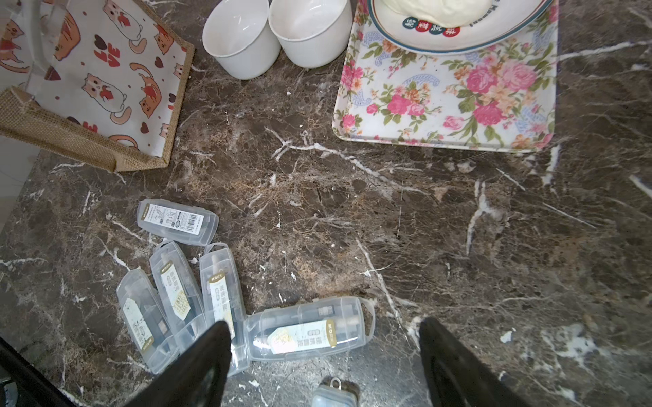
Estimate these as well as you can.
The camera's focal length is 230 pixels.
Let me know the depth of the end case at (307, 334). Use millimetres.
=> 227
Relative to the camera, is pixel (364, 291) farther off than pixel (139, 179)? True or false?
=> False.
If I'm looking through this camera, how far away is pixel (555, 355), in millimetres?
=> 183
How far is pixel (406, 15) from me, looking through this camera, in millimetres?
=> 283
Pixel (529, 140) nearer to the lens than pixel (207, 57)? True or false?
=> True.
